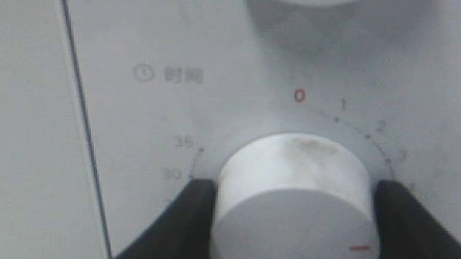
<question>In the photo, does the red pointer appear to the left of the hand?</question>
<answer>nope</answer>
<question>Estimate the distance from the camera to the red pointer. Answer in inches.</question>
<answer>The depth is 4.2 inches.</answer>
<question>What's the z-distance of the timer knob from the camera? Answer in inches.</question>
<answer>It's roughly 4.1 inches from the lens.</answer>
